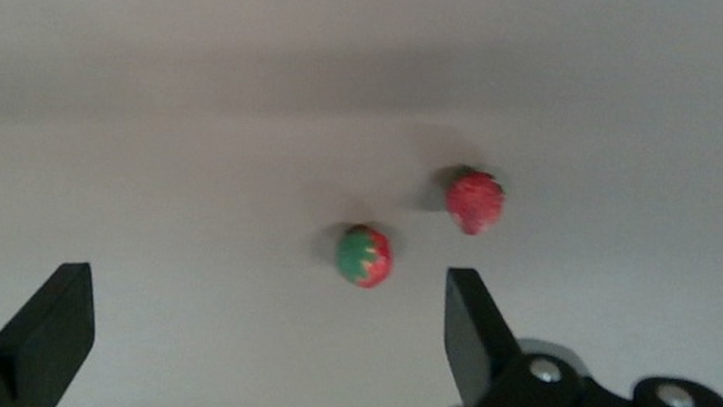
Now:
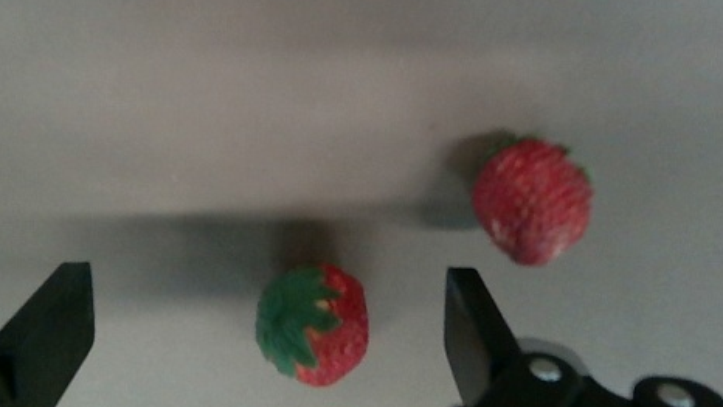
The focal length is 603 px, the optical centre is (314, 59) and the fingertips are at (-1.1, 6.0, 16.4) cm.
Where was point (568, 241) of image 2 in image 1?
[490, 223]
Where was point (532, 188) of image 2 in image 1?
[475, 199]
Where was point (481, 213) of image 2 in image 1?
[449, 208]
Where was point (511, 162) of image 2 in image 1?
[465, 185]
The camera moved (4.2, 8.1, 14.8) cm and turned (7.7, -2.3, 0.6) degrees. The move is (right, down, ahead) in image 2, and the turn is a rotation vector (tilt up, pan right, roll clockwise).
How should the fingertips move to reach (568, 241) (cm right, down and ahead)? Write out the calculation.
In image 1: (490, 223)
Lens distortion: small
With the camera's turn undone = (490, 223) rotated by (-7.7, 2.3, -0.6) degrees = (528, 315)
Disparity in y = 315 − 241 = 74 px
Pixels from centre = 315 − 59 = 256 px
Depth = (focal length × move down − pixels from centre × move ahead) / disparity = (603 × 8.1 − 256 × 14.8) / 74 = (4884.3 − 3788.8) / 74 = 1095.5 / 74 = 14.8 cm
Right of the camera = (x − centre x) × depth / focal length = (568 − 314) × 14.8 / 603 = 6.2 cm
Down from the camera = (y − centre y) × depth / focal length = (241 − 59) × 14.8 / 603 = 4.5 cm
From the fingertips = (right, down, depth) − fingertips = (6.2, 4.5, 14.8) − (-1.1, 6.0, 16.4) = (7.3, -1.5, -1.6) cm
Between the fingers? no
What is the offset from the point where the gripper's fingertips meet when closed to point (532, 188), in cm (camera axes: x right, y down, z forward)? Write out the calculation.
In image 1: (475, 199)
Lens distortion: small
With the camera's turn undone = (475, 199) rotated by (-7.7, 2.3, -0.6) degrees = (511, 288)
Disparity in y = 288 − 188 = 100 px
Pixels from centre = 288 − 59 = 229 px
Depth = (focal length × move down − pixels from centre × move ahead) / disparity = (603 × 8.1 − 229 × 14.8) / 100 = (4884.3 − 3389.2) / 100 = 1495.1 / 100 = 15.0 cm
Right of the camera = (x − centre x) × depth / focal length = (532 − 314) × 15.0 / 603 = 5.4 cm
Down from the camera = (y − centre y) × depth / focal length = (188 − 59) × 15.0 / 603 = 3.2 cm
From the fingertips = (right, down, depth) − fingertips = (5.4, 3.2, 15.0) − (-1.1, 6.0, 16.4) = (6.5, -2.8, -1.4) cm
Between the fingers? no
